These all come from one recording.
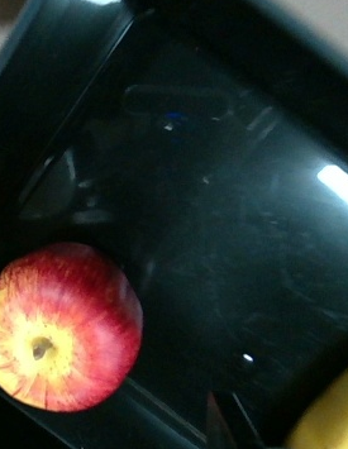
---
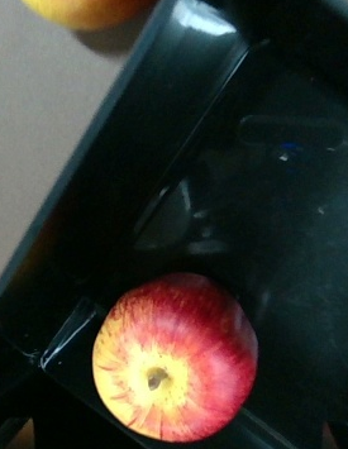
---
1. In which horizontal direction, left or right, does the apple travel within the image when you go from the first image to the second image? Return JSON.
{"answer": "right"}
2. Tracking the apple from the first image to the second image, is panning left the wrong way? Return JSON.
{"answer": "yes"}
